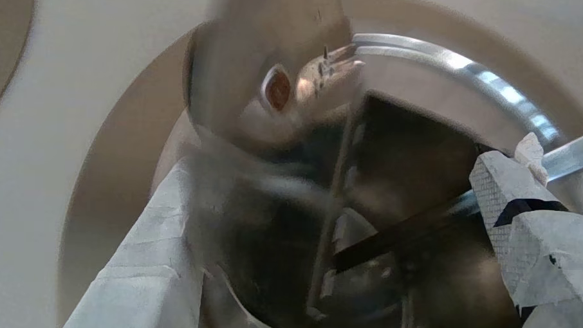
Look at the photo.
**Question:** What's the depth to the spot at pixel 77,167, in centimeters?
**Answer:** 19.1 cm.

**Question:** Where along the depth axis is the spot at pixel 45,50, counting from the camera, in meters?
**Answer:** 0.209 m.

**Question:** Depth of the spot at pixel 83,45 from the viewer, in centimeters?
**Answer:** 21.4 cm.

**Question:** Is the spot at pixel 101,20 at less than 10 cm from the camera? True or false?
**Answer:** False.

